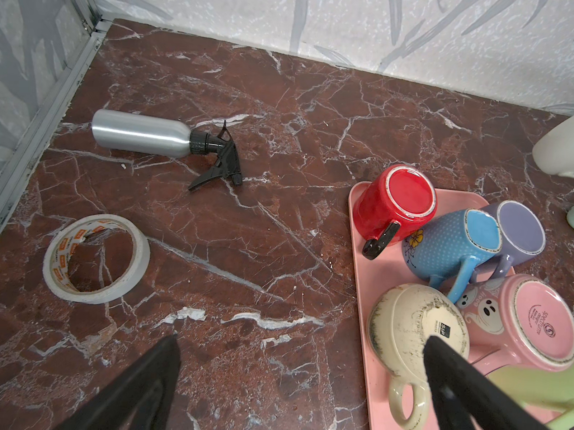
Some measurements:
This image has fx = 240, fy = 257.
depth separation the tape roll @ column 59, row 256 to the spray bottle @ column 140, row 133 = 48 millimeters
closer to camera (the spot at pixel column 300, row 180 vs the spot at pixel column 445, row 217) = The spot at pixel column 445, row 217
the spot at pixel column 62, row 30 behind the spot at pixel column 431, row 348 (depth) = 367 millimeters
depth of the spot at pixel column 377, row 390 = 284 millimeters
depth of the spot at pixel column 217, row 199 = 355 millimeters
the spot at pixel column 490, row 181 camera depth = 445 millimeters
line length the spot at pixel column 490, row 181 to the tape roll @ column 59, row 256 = 677 millimeters
